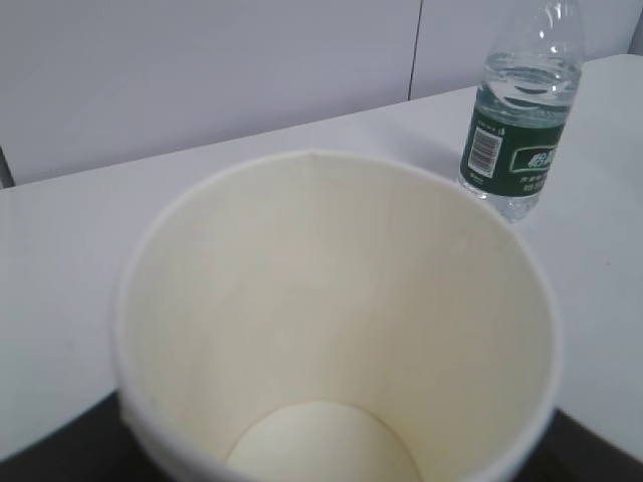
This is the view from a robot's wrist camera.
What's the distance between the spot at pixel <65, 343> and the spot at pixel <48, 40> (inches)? ~8.3 in.
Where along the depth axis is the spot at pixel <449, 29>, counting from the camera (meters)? ~0.509 m.
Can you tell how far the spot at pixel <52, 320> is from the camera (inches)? ~10.3 in.
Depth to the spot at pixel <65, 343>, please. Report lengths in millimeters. ~250 mm.
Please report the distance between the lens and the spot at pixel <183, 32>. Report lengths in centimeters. ~37.8 cm.
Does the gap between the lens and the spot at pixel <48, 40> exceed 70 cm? No.
